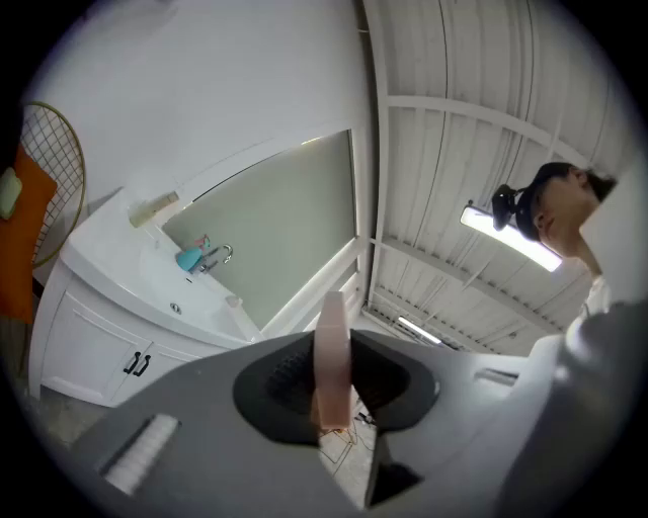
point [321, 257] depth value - 6ft.
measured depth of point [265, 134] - 2ft.
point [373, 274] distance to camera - 10ft.
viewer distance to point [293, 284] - 6ft.
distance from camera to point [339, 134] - 4ft.
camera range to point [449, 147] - 3ft.
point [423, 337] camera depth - 10ft.
